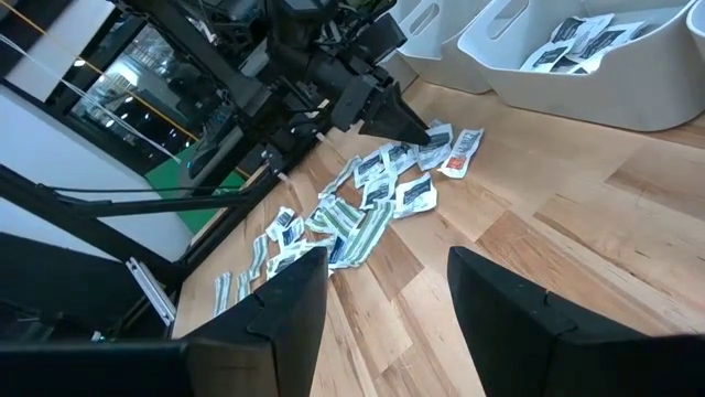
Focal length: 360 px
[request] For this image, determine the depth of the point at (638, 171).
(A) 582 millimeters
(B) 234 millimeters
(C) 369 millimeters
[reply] (B) 234 millimeters
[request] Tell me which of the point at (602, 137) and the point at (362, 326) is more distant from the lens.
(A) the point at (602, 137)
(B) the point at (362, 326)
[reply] (B) the point at (362, 326)
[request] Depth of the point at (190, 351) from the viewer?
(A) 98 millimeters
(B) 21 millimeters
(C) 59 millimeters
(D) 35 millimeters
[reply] (D) 35 millimeters
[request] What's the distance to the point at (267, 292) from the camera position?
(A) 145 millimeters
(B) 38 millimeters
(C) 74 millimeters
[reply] (C) 74 millimeters
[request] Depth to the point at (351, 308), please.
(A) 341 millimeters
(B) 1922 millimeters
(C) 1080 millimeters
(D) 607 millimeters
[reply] (A) 341 millimeters
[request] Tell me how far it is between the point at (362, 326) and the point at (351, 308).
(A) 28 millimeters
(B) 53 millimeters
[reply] (A) 28 millimeters
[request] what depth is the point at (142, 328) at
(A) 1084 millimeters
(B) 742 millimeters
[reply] (B) 742 millimeters
